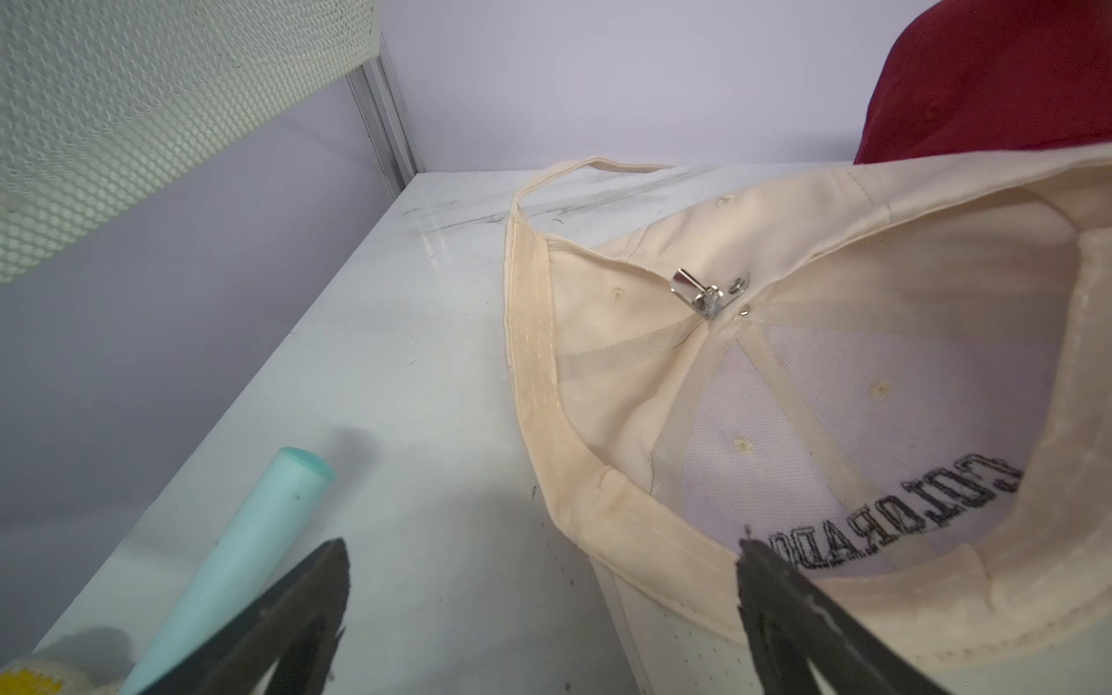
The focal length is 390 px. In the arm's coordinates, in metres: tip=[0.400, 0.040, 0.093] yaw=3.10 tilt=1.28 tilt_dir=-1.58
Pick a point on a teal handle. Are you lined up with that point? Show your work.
Teal handle: at (241, 541)
Where the gripper would land if lowered straight down: (569, 637)
Error right in the picture ≈ -0.120 m
Error up in the picture ≈ 0.024 m
Picture right, in the arm's axes = (cos(yaw), sin(yaw)) = (cos(3.10), sin(3.10)) = (-0.999, 0.042)
Picture up, in the arm's axes = (-sin(yaw), cos(yaw)) = (-0.042, -0.999)
Move = error right * picture right + error up * picture up = -0.120 * (-0.999, 0.042) + 0.024 * (-0.042, -0.999) = (0.119, -0.029) m
Target = tip + move = (0.400, 0.040) + (0.119, -0.029) = (0.519, 0.011) m
Length of the move = sqrt(0.119^2 + (-0.029)^2) = 0.122 m
Lined up (within 0.02 m)? 0.122 >= 0.02, so no
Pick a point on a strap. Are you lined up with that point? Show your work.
Strap: at (596, 165)
Where the gripper would land if lowered straight down: (569, 637)
Error right in the picture ≈ 0.044 m
Error up in the picture ≈ 0.362 m
Picture right, in the arm's axes = (cos(yaw), sin(yaw)) = (cos(3.10), sin(3.10)) = (-0.999, 0.042)
Picture up, in the arm's axes = (-sin(yaw), cos(yaw)) = (-0.042, -0.999)
Move = error right * picture right + error up * picture up = 0.044 * (-0.999, 0.042) + 0.362 * (-0.042, -0.999) = (-0.059, -0.360) m
Target = tip + move = (0.400, 0.040) + (-0.059, -0.360) = (0.341, -0.320) m
Length of the move = sqrt((-0.059)^2 + (-0.360)^2) = 0.365 m
Lined up (within 0.02 m)? 0.365 >= 0.02, so no
